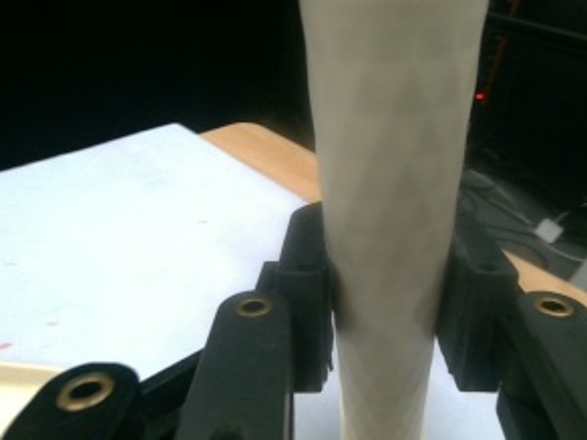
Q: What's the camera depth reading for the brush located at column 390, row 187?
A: 6.6 centimetres or so.
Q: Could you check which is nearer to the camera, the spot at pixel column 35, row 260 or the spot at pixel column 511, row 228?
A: The spot at pixel column 35, row 260 is closer to the camera.
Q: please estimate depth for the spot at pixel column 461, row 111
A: Maybe 6.3 centimetres.
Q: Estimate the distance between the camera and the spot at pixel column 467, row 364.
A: Estimated at 7.7 centimetres.
